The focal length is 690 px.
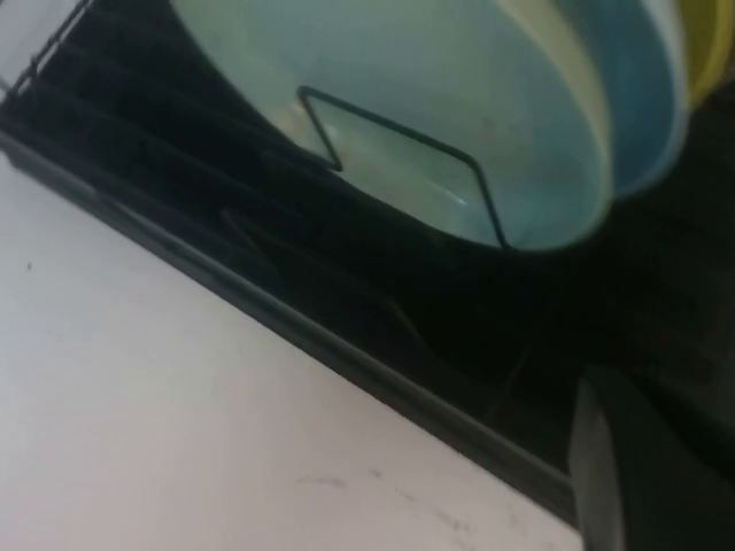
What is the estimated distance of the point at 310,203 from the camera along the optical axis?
1.141 feet

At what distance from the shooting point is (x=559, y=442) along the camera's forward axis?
27.5cm

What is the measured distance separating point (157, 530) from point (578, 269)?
0.236 meters

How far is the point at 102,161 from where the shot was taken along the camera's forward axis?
1.289 feet

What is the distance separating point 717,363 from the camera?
0.893ft

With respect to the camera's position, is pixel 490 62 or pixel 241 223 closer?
pixel 490 62

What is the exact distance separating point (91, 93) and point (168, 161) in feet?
0.252

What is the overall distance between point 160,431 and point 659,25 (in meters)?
0.292

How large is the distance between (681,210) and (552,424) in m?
0.107

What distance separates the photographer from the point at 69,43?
1.418 feet

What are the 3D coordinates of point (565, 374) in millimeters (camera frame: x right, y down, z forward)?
(84, 37, 284)

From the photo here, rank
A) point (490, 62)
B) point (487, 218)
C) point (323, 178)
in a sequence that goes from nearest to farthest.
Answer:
point (490, 62) → point (487, 218) → point (323, 178)

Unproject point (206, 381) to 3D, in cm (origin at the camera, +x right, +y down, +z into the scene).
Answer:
(-8.0, 5.2, 36.7)

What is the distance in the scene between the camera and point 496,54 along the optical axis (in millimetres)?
213

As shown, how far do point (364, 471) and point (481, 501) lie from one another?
0.182 ft

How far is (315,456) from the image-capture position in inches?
13.24

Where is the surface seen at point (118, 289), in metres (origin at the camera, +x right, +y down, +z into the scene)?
(-0.138, 0.004, 0.403)

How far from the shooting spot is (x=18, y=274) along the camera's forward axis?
1.399 ft

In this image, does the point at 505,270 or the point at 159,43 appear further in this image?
the point at 159,43

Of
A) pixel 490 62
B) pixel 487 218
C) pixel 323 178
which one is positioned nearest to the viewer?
pixel 490 62

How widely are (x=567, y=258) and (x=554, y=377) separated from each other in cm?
5.3

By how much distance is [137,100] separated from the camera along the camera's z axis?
0.400 metres

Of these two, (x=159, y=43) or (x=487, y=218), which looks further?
(x=159, y=43)
